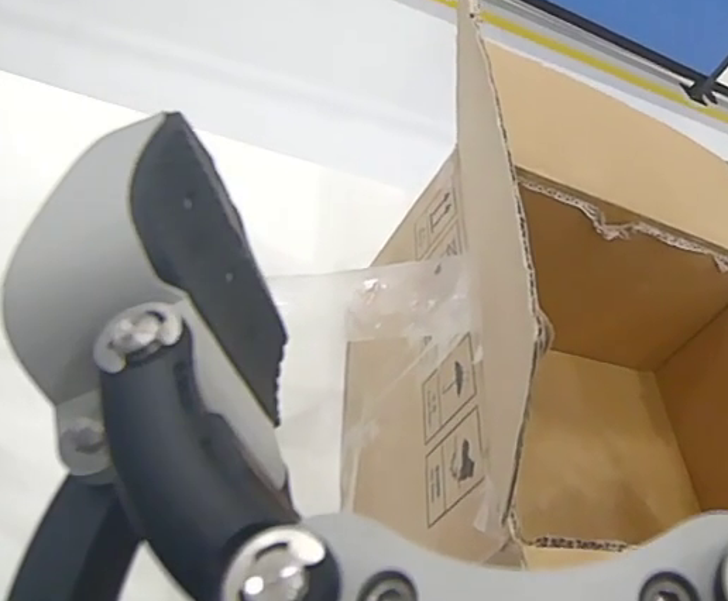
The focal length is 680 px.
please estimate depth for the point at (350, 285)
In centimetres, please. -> Around 51.3 centimetres.
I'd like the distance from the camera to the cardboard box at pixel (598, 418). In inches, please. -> Around 22.0 inches.
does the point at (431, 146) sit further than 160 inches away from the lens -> No.
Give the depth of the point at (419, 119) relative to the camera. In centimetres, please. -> Around 183.8 centimetres.
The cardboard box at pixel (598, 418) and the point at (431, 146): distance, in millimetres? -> Around 1321 millimetres.
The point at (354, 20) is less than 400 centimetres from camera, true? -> Yes.
